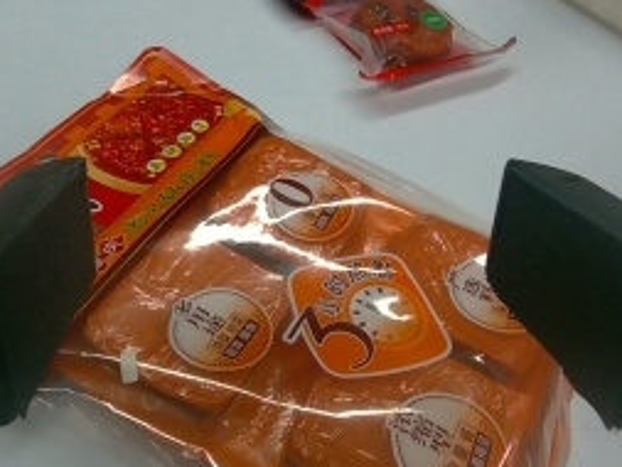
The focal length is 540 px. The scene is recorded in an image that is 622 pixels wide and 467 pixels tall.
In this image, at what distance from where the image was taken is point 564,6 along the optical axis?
1.368 feet

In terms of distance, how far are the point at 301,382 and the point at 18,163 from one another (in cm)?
15.9

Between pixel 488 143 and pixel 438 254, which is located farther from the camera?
pixel 488 143

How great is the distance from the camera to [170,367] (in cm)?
16.9

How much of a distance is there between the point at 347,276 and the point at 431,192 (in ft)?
0.27

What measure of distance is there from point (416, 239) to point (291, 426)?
9.5cm

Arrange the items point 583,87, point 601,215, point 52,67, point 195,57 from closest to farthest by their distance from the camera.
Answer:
point 601,215 → point 52,67 → point 195,57 → point 583,87

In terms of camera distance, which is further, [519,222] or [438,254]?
[438,254]

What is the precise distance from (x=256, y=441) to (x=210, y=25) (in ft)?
0.83

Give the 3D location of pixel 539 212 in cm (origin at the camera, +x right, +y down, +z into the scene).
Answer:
(3.8, -0.4, 9.2)

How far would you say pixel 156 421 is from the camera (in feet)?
0.54

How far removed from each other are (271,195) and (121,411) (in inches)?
3.97

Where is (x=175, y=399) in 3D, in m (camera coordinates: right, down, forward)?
(-0.043, 0.052, 0.166)

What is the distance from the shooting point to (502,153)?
0.980 feet

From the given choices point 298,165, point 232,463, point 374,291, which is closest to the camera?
point 232,463

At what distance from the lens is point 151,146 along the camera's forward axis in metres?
0.24

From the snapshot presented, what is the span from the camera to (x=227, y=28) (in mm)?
322

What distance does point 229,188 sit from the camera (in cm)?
22.3

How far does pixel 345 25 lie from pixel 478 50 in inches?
3.32

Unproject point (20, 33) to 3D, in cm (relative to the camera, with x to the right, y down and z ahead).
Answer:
(-16.5, -11.4, 28.4)

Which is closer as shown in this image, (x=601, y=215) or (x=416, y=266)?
(x=601, y=215)

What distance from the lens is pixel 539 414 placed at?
0.597 ft

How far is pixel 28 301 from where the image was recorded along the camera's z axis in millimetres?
74
